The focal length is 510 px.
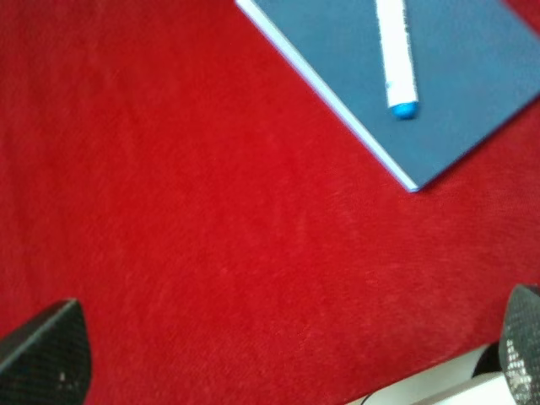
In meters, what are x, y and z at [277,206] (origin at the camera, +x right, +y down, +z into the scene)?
(0.006, 0.005, 0.380)

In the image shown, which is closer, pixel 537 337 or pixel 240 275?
pixel 537 337

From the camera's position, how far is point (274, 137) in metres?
0.39

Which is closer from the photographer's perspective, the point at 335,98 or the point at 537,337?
the point at 537,337

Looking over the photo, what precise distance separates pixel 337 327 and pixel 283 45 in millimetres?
213

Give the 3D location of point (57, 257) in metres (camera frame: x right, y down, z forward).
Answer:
(-0.154, 0.042, 0.376)

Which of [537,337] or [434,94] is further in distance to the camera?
[434,94]

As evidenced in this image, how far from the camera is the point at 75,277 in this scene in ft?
1.22

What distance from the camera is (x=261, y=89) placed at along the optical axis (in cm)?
39.9

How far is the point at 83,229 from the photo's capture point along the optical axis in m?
0.38

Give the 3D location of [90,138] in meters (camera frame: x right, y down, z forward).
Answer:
(-0.136, -0.047, 0.394)

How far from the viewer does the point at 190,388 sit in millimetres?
355

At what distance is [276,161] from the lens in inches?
15.22

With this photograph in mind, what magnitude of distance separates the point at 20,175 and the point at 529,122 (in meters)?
0.38

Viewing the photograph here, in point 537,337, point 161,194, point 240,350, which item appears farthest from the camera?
point 161,194

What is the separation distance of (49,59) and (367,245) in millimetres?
286

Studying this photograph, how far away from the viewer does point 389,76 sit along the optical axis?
374mm

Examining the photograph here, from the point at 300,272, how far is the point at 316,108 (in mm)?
126

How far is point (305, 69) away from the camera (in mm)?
389

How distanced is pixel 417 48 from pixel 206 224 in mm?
204

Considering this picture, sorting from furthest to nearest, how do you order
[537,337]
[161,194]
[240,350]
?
[161,194], [240,350], [537,337]

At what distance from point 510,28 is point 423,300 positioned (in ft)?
0.71

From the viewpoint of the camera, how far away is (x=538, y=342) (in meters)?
0.10
